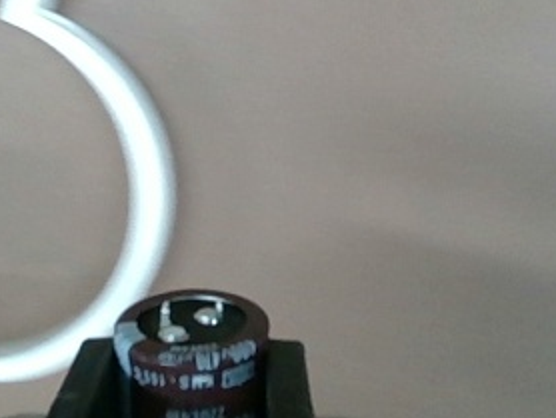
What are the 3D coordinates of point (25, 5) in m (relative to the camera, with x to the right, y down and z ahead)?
(-0.103, -0.083, 0.303)

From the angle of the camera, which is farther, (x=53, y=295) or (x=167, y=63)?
(x=53, y=295)

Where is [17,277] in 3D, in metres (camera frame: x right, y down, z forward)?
(-0.116, 0.030, 0.345)

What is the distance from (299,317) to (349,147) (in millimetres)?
77

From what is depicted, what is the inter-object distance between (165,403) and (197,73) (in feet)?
0.653

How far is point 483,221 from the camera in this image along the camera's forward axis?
33.2 centimetres

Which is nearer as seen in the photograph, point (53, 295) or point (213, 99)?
point (213, 99)

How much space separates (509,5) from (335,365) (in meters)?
0.169

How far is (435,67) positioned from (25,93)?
0.174m

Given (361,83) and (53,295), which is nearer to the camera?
(361,83)

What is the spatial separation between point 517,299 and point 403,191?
67mm

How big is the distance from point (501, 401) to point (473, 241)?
0.072 m

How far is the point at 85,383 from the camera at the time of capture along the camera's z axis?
14.4cm

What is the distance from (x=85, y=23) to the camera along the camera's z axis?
1.041 feet

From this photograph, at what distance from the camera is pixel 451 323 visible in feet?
1.123

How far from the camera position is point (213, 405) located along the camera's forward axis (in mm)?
146

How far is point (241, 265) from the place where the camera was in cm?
33.9

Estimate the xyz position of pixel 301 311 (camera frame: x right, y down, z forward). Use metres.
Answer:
(0.009, 0.043, 0.343)

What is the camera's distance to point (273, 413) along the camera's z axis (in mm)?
137

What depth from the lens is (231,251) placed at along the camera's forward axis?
338 mm

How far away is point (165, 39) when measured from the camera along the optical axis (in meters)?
0.319
